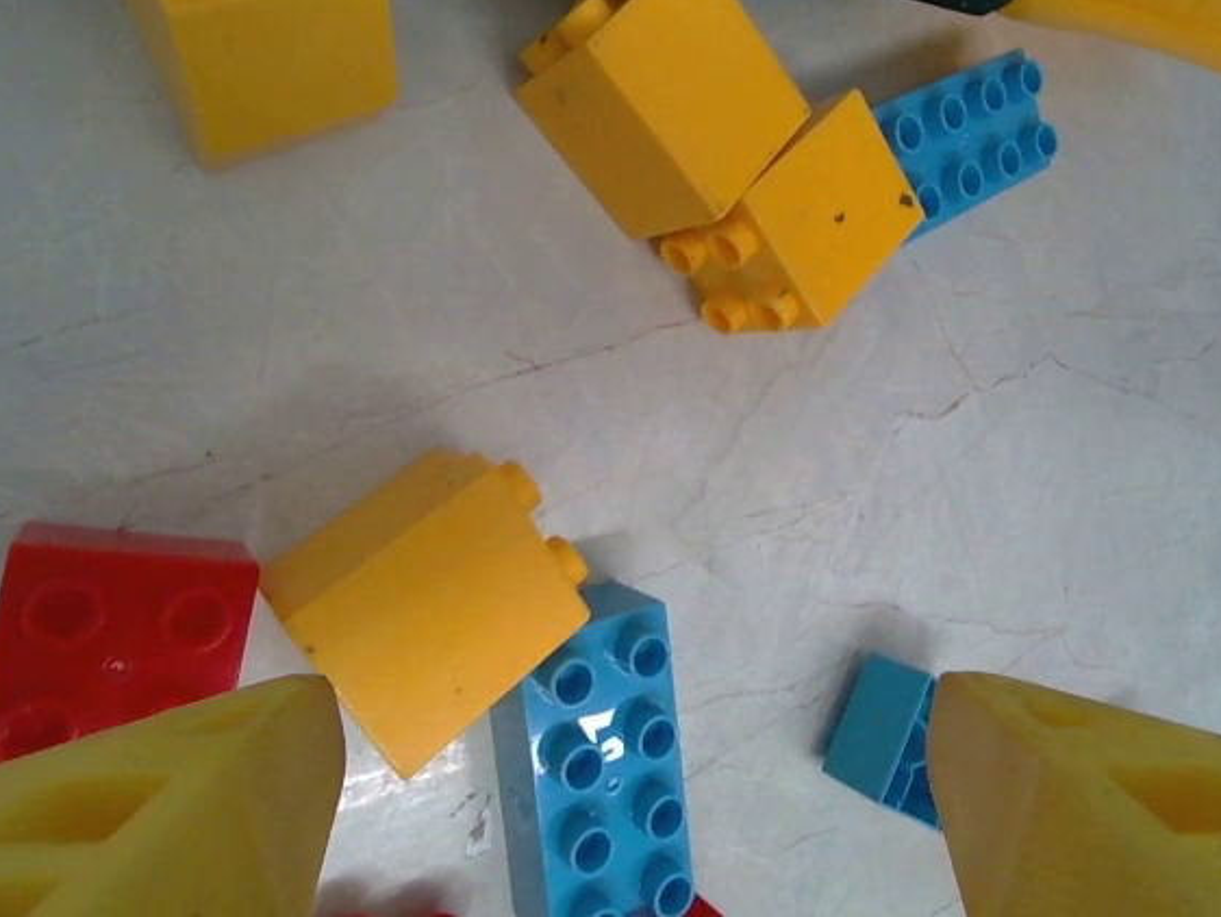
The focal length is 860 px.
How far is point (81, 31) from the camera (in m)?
0.130
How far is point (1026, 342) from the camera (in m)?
0.251
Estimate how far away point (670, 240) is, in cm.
17.5
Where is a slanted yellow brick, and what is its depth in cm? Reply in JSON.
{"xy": [422, 603], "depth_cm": 12.8}
